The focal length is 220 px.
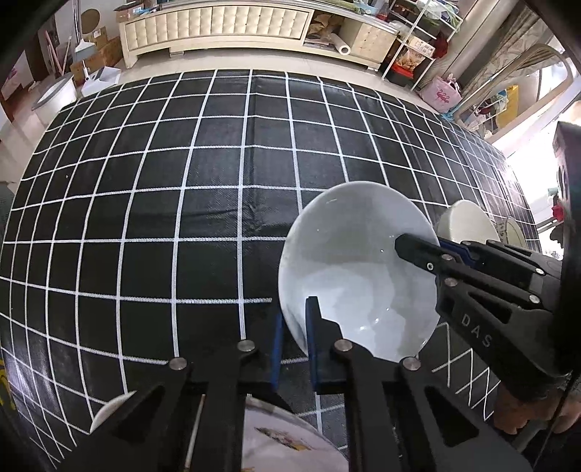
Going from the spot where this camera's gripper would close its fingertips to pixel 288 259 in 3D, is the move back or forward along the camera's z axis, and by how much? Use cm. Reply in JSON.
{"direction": "back", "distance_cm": 2.0}

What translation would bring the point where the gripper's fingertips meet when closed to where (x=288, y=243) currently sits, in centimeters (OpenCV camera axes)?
(-0.2, -3.5, -1.8)

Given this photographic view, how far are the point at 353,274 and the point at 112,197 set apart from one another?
0.22 meters

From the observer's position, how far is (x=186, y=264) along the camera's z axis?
152 millimetres

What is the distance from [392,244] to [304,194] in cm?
8.8

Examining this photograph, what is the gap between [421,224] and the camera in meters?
0.14

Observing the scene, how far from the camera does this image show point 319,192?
197mm

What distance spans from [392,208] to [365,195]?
0.02m

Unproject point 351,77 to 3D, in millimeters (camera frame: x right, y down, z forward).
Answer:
(370, -1056, 1086)

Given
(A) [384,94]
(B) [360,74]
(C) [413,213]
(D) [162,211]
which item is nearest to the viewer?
(C) [413,213]

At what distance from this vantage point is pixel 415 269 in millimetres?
142

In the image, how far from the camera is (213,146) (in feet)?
0.62

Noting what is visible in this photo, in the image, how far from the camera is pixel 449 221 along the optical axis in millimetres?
151

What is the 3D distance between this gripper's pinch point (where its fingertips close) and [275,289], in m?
0.03

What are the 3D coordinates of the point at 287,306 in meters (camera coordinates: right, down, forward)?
(-0.003, 0.030, 0.103)

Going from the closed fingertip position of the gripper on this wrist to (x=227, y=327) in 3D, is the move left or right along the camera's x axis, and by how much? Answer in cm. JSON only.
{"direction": "left", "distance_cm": 4.7}

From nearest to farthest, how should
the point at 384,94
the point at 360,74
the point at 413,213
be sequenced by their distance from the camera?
1. the point at 413,213
2. the point at 384,94
3. the point at 360,74

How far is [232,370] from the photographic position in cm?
6.3

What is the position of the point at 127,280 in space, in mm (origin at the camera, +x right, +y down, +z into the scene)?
(-129, 29, 136)

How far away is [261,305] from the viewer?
156 mm

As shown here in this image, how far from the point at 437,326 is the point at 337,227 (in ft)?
0.53

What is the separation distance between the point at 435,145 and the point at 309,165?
24.9cm

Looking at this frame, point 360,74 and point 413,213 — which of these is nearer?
point 413,213

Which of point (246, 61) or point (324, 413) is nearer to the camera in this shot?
point (324, 413)

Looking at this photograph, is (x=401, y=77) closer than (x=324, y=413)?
No

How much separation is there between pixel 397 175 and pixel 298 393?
0.24m

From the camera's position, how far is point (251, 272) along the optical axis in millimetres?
162
